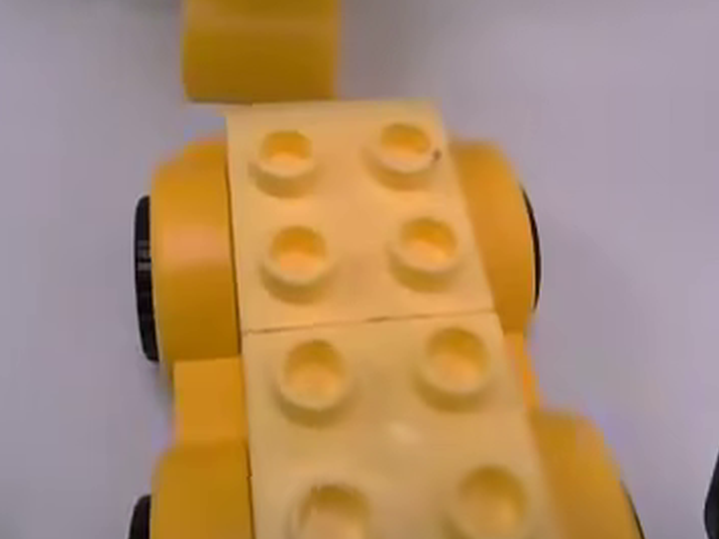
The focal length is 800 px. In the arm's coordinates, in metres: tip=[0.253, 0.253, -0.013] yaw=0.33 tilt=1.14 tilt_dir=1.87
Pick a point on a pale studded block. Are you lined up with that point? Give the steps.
Pale studded block: pixel (350, 221)
Where the gripper would land if lowered vertically: (325, 485)
Offset right in the image: about 0.003 m
Offset up in the image: about 0.031 m
Image right, in the arm's axes = (cos(yaw), sin(yaw)) = (cos(0.33), sin(0.33)) = (0.946, 0.324)
Image up, in the arm's axes = (-sin(yaw), cos(yaw)) = (-0.324, 0.946)
Move = offset right * image right + offset up * image up = 0.003 * (0.946, 0.324) + 0.031 * (-0.324, 0.946) = (-0.007, 0.030) m
Target = tip + move = (0.253, 0.253) + (-0.007, 0.030) = (0.246, 0.283) m
Length of the move = sqrt((-0.007)^2 + 0.030^2) = 0.031 m
Lined up (within 0.02 m)? 0.031 >= 0.02, so no
